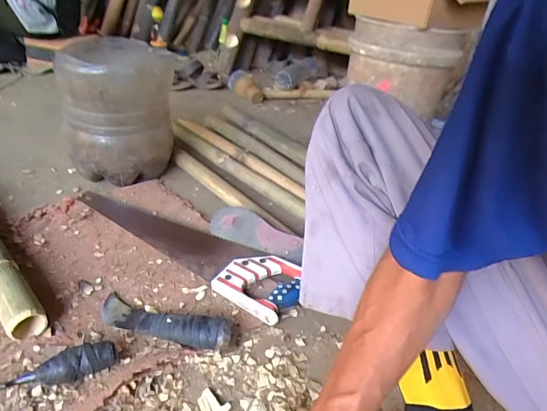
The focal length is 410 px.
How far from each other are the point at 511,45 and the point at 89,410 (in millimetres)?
516

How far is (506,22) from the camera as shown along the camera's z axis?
0.207m

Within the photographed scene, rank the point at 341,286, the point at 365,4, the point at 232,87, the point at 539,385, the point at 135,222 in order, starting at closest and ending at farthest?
1. the point at 539,385
2. the point at 341,286
3. the point at 135,222
4. the point at 365,4
5. the point at 232,87

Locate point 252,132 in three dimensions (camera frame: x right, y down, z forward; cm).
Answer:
(-6.1, -21.3, 118.3)

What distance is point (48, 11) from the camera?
1679 millimetres

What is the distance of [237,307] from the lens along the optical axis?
0.625 metres

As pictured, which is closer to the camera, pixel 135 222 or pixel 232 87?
pixel 135 222

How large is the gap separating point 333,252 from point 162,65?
60.2cm

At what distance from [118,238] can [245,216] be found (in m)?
0.234

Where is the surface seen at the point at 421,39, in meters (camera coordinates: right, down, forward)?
(0.337, -0.381, 0.951)

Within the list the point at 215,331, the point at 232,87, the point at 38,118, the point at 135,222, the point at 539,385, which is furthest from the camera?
the point at 232,87

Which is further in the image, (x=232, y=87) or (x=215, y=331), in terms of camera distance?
(x=232, y=87)

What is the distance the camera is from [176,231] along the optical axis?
757 millimetres

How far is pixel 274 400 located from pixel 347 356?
222mm

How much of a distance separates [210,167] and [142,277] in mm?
419

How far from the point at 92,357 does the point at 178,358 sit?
0.360 feet

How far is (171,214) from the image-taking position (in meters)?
0.812

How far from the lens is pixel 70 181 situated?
34.69 inches

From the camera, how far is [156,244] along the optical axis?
0.715 m

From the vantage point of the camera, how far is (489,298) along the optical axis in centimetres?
41.5

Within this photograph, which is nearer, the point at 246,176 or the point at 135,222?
the point at 135,222

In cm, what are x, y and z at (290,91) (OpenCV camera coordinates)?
(6.4, -42.9, 152.7)

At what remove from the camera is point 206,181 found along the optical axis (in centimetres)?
92.1
